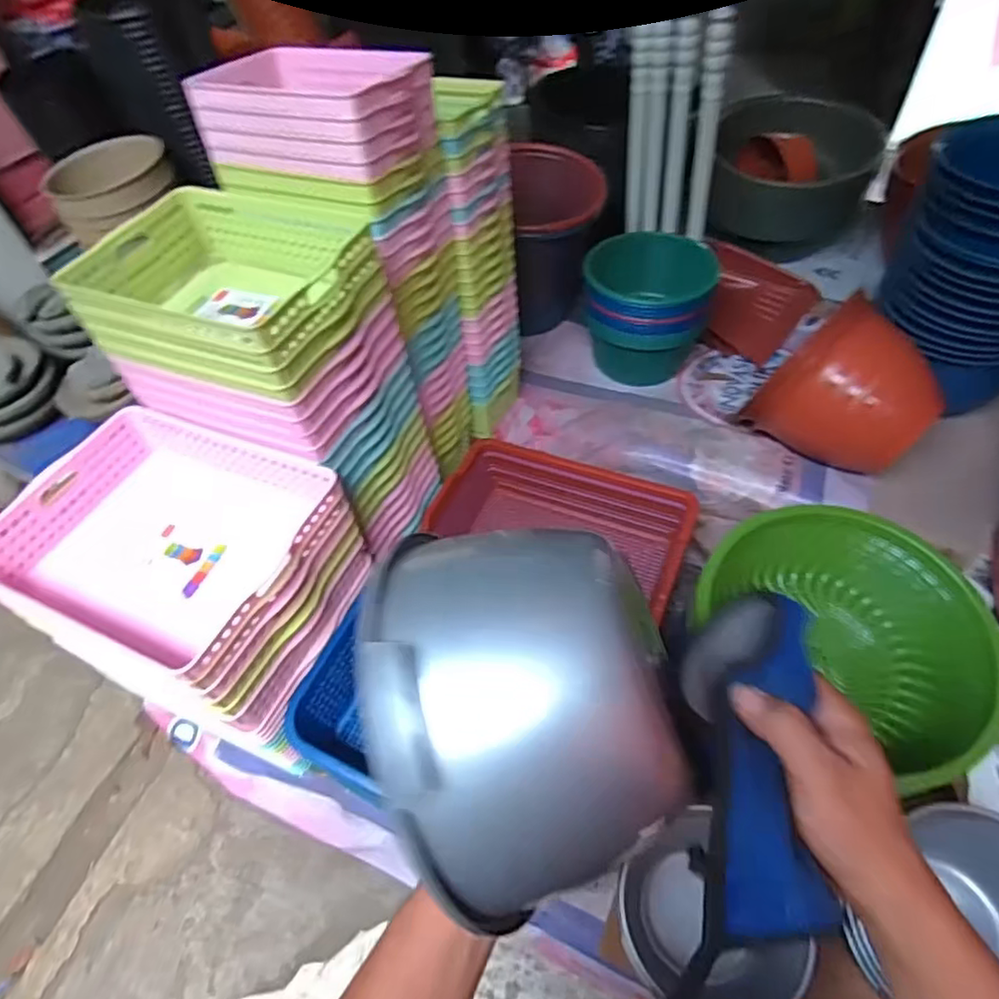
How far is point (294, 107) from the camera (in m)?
0.72
